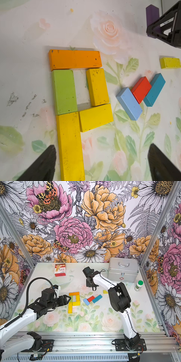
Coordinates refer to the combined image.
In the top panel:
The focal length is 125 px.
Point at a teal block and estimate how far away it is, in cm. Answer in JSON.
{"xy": [154, 89], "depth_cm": 30.0}
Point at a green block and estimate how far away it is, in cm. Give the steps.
Pixel: (64, 92)
Edge pixels: (53, 92), (75, 90)
Apparent size = √((75 - 53)² + (92 - 90)²) = 22 px
Actual size ≈ 3.1 cm
Distance from the camera = focal length · actual size / apparent size = 125 · 3.1 / 22 = 17.6 cm
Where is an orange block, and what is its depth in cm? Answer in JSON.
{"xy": [75, 59], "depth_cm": 20.1}
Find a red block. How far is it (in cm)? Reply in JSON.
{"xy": [141, 89], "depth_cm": 27.4}
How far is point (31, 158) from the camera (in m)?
0.159
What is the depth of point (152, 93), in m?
0.294
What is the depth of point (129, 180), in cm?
23.5
